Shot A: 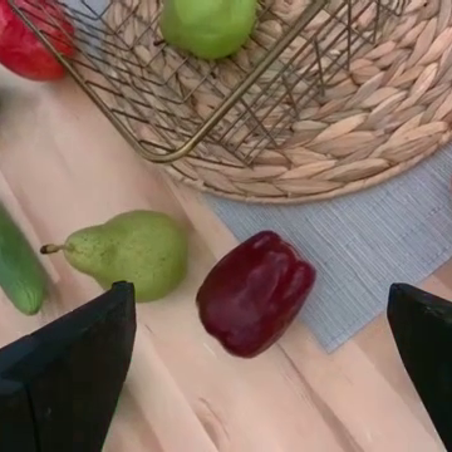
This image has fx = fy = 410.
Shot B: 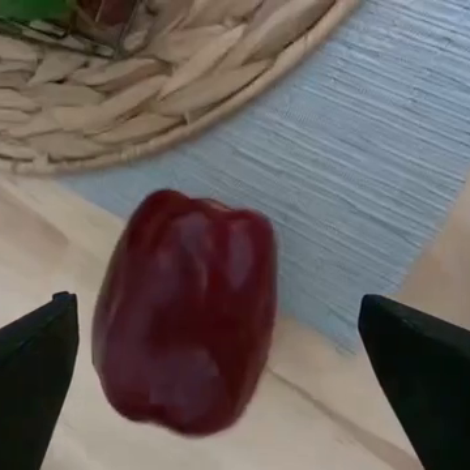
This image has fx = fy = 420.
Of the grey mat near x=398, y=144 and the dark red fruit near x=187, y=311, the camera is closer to the dark red fruit.
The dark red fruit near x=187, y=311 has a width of 6.2 cm.
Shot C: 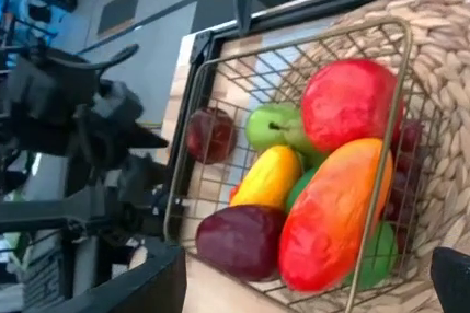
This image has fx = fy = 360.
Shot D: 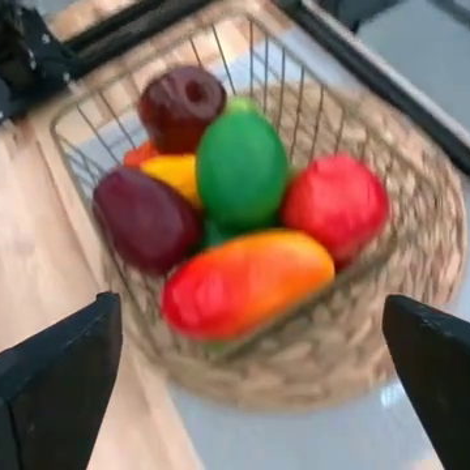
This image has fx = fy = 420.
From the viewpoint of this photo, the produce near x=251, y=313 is 27.1 cm away.
